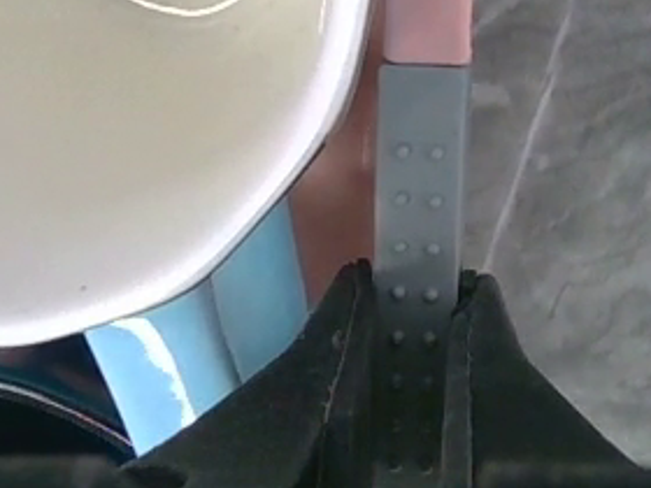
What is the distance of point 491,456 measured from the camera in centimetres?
7.9

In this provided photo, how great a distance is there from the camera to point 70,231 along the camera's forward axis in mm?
113

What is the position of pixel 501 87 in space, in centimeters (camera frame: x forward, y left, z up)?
(20.6, -3.7, 3.3)

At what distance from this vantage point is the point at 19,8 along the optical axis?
0.150 meters

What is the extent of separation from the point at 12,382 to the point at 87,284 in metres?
0.054

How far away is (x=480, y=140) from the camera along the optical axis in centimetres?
21.0

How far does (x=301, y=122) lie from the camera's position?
0.329 feet

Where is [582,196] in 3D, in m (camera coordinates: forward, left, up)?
(0.211, -0.055, 0.010)

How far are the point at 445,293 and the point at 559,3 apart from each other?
3.78 inches

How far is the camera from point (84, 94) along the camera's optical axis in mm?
141

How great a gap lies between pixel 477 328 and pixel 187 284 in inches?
1.31

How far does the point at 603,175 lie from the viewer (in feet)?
0.686

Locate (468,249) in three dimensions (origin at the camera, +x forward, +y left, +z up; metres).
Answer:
(0.217, -0.031, -0.001)

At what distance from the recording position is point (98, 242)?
10.9 cm

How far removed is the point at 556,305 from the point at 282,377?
0.130 metres

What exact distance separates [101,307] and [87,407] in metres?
0.053

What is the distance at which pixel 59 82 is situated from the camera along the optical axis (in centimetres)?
14.2
